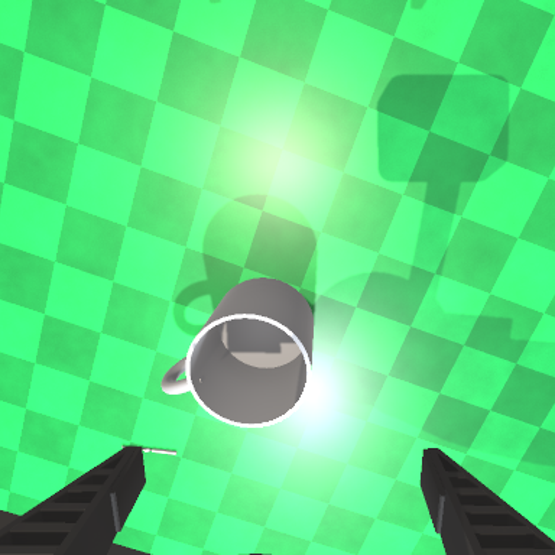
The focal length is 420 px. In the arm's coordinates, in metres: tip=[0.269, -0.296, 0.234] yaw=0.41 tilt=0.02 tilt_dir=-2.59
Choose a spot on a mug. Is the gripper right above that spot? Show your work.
Mug: pixel (250, 356)
Where the gripper would land: (306, 284)
Gap right in the image: about -0.049 m
Gap up in the image: about -0.068 m
Image right, in the arm's axes = (cos(yaw), sin(yaw)) = (cos(0.41), sin(0.41)) = (0.917, 0.399)
Image up, in the arm's axes = (-sin(yaw), cos(yaw)) = (-0.399, 0.917)
Move = gap right * image right + gap up * image up = -0.049 * (0.917, 0.399) + (-0.068) * (-0.399, 0.917) = (-0.018, -0.082) m
New position = tip + move = (0.269, -0.296) + (-0.018, -0.082) = (0.251, -0.378) m
Length of the move = sqrt((-0.018)^2 + (-0.082)^2) = 0.084 m
Lined up (within 0.02 m)? 0.084 >= 0.02, so no
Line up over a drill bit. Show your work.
Drill bit: pixel (159, 451)
Where the gripper would land: (306, 284)
Gap right in the image: about -0.142 m
Gap up in the image: about -0.173 m
Image right, in the arm's axes = (cos(yaw), sin(yaw)) = (cos(0.41), sin(0.41)) = (0.917, 0.399)
Image up, in the arm's axes = (-sin(yaw), cos(yaw)) = (-0.399, 0.917)
Move = gap right * image right + gap up * image up = -0.142 * (0.917, 0.399) + (-0.173) * (-0.399, 0.917) = (-0.061, -0.215) m
New position = tip + move = (0.269, -0.296) + (-0.061, -0.215) = (0.208, -0.511) m
Length of the move = sqrt((-0.061)^2 + (-0.215)^2) = 0.223 m
Lined up already (within 0.02 m)? 0.223 >= 0.02, so no
